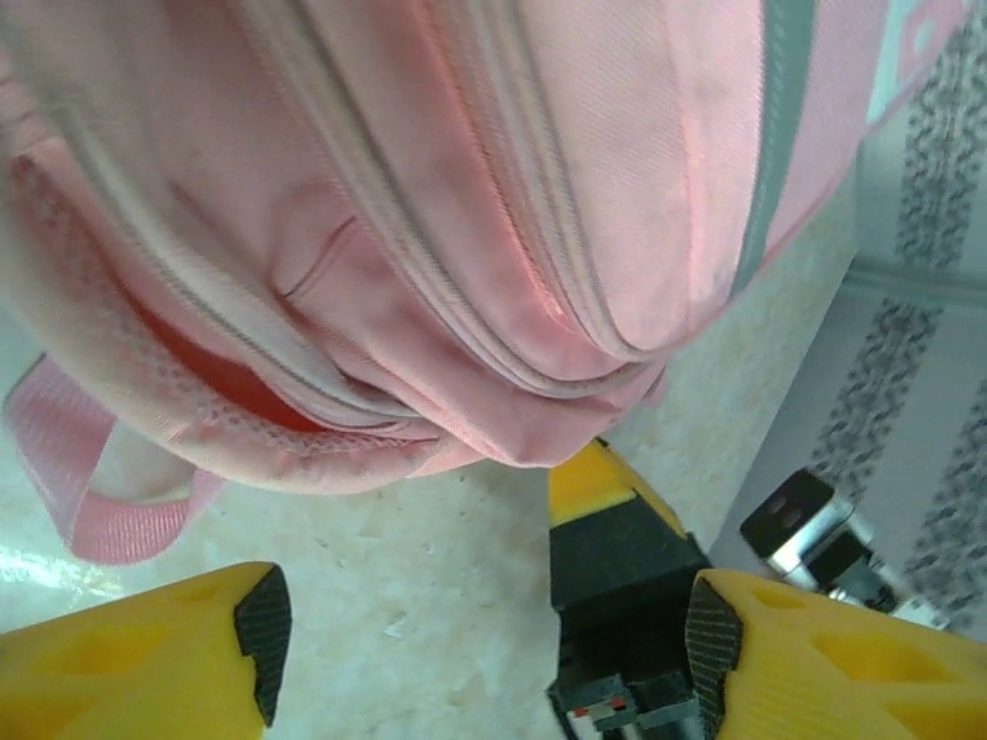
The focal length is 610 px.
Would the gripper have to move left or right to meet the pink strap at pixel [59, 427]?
left
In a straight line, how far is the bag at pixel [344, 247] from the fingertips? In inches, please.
around 3.3 in
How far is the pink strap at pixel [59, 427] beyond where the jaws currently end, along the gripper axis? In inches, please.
around 2.8 in
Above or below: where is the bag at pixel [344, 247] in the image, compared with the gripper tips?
above
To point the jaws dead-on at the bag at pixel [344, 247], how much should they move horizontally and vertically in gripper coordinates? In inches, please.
left 1.3 in, then up 1.5 in
